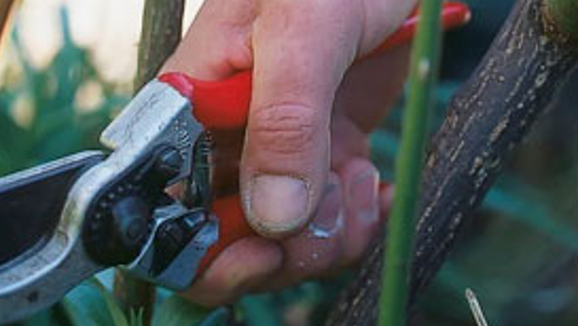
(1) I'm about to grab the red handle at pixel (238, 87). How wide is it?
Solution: ~18 millimeters
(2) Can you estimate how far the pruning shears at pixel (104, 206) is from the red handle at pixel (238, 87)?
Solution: ~90 millimeters
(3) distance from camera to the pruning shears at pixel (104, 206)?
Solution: ~721 millimeters
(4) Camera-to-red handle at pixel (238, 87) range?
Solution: ~794 millimeters
